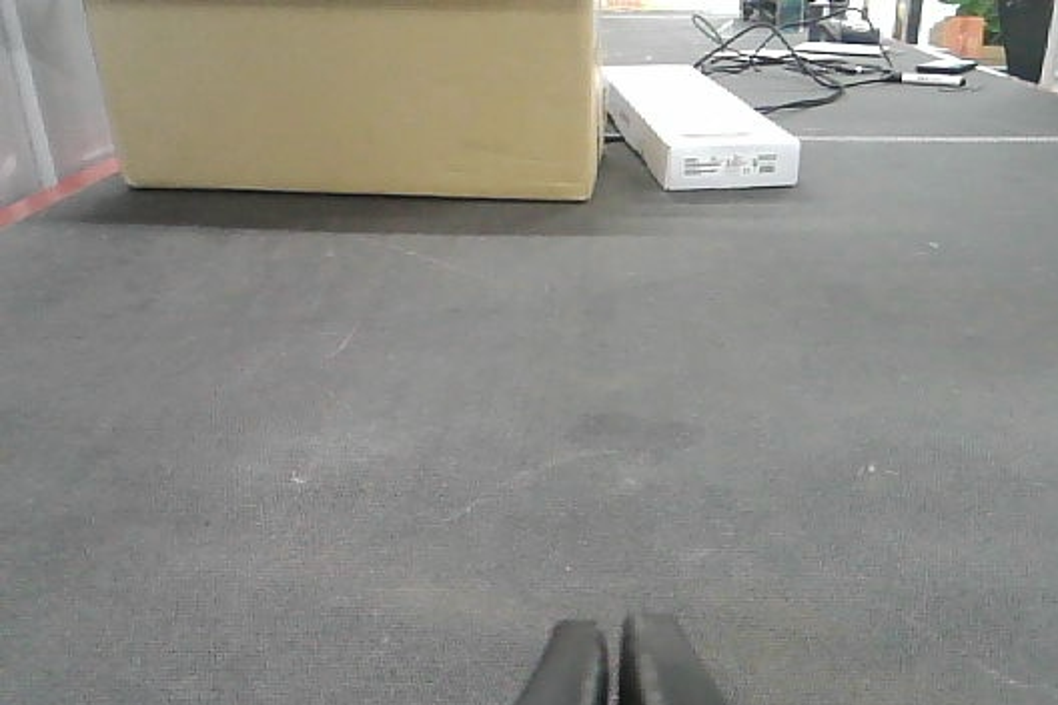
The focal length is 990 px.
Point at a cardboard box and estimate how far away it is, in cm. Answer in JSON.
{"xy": [447, 99], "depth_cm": 92.4}
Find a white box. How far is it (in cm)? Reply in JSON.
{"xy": [696, 135], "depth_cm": 104.1}
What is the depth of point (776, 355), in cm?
62.6
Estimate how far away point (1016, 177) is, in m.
1.08
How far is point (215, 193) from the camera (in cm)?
97.4
